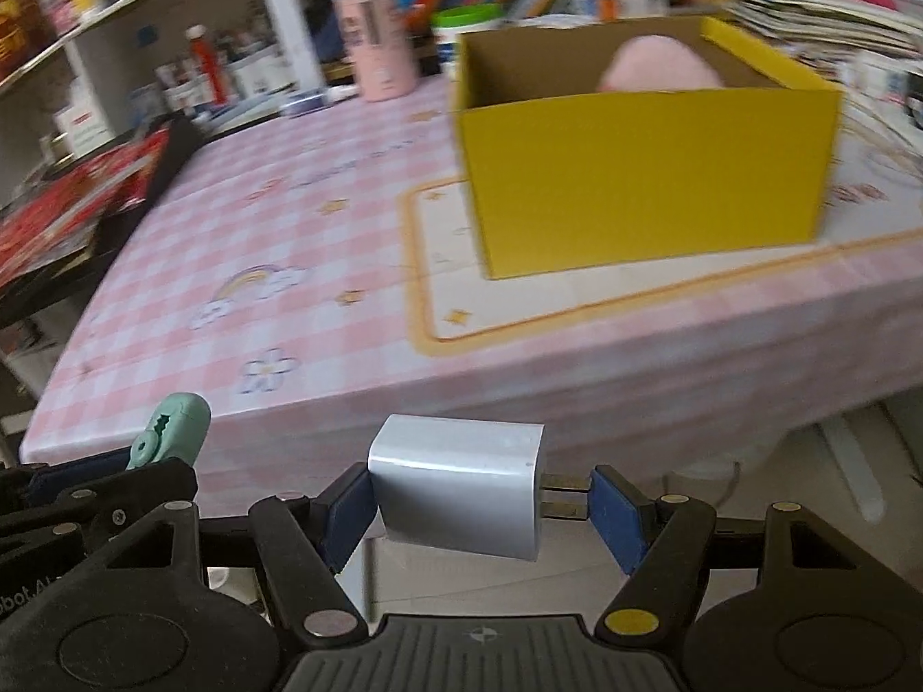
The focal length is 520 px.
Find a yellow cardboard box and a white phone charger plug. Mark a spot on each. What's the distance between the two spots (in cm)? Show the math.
Yellow cardboard box: pixel (643, 170), depth ~ 27.8 cm
White phone charger plug: pixel (457, 493), depth ~ 12.8 cm
Difference in the image plane ~ 17.6 cm
Depth difference = 27.8 - 12.8 = 15.0 cm
Straight-line distance = sqrt(difference in the image plane**2 + depth difference**2) = sqrt(17.6**2 + 15.0**2) = 23.1 cm
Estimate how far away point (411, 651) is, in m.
0.052
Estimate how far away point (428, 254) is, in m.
0.373
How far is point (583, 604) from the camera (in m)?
0.869
